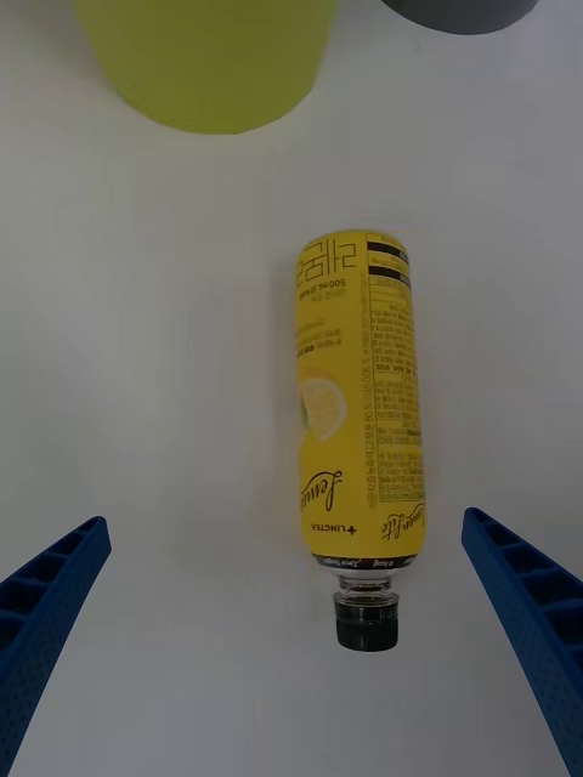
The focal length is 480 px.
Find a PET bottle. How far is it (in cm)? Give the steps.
Position in the image: (357, 413)
Edges: (351, 231), (368, 650)
Span in pixels = sqrt((368 - 351)**2 + (650 - 231)**2) = 419 px
Actual span ~ 20.4 cm
Depth = focal length * actual span / span in pixels = 480 * 20.4 / 419 = 23.4 cm
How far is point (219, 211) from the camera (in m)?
0.308
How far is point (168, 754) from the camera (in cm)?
24.0
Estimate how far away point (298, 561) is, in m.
0.265
